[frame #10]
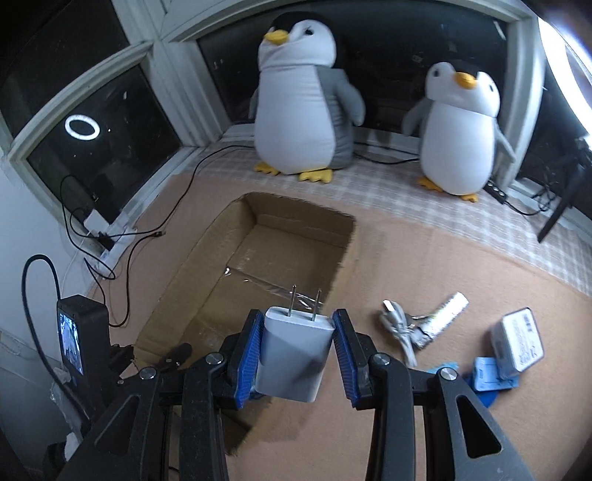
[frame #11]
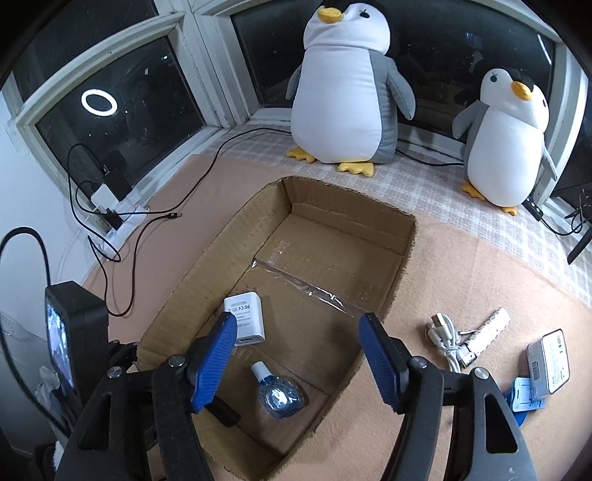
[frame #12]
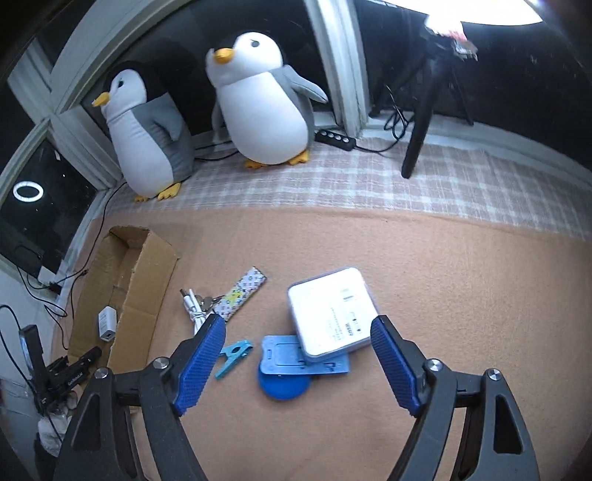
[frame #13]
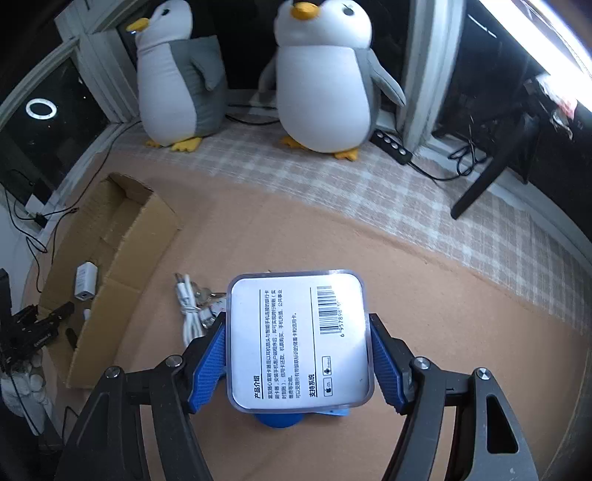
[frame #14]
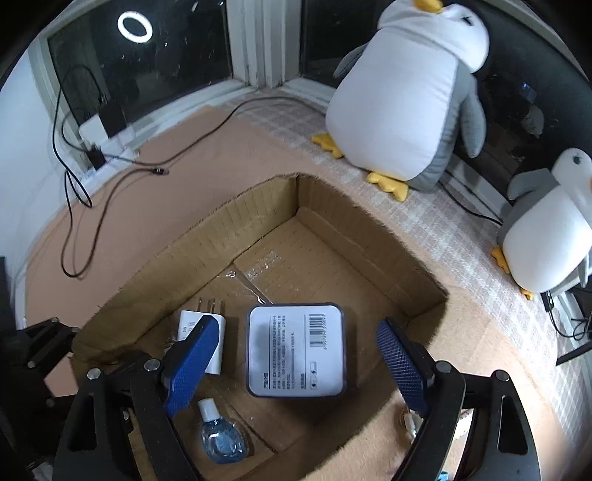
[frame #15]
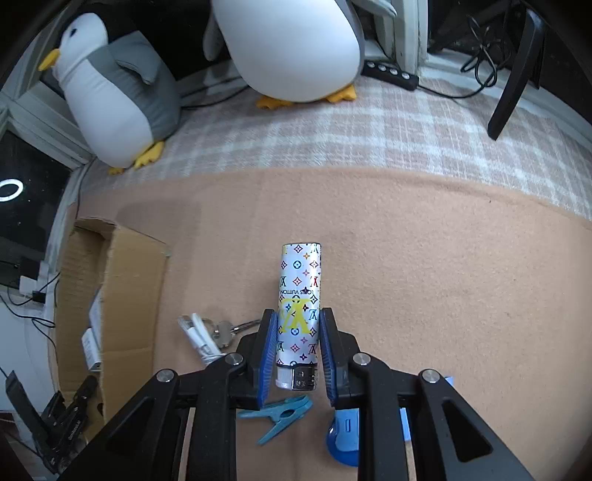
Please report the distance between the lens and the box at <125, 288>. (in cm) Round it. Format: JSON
{"result_cm": 14}
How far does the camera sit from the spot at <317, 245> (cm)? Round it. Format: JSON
{"result_cm": 12}
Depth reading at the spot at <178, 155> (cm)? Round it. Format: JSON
{"result_cm": 23}
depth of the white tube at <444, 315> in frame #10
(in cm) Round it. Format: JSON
{"result_cm": 21}
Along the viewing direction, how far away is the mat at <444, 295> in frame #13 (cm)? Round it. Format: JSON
{"result_cm": 19}
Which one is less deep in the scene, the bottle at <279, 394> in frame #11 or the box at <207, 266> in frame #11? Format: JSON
{"result": "bottle"}
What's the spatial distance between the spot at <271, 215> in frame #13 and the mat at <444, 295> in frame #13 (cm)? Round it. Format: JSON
{"result_cm": 20}
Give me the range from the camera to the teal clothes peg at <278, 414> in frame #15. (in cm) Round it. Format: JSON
{"result_cm": 12}
